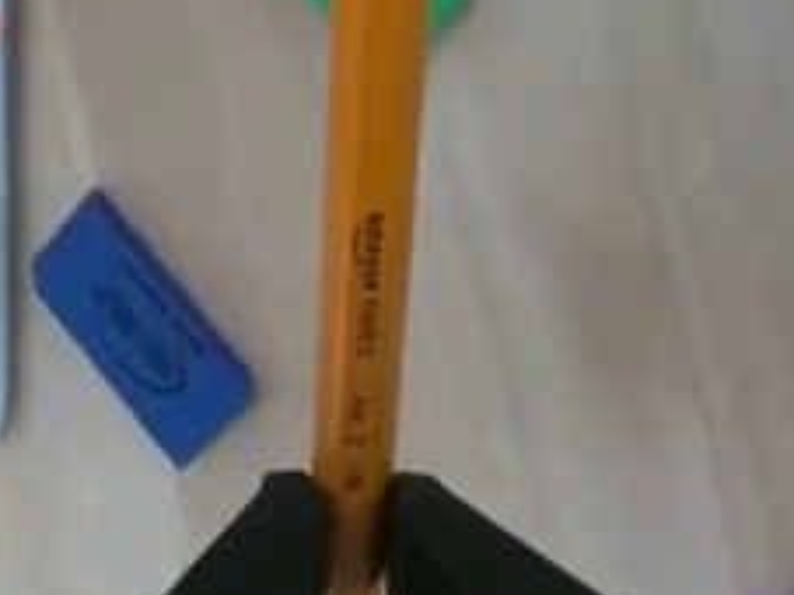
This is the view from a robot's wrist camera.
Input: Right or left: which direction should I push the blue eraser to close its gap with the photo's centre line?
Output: right
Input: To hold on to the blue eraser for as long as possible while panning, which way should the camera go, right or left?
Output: left
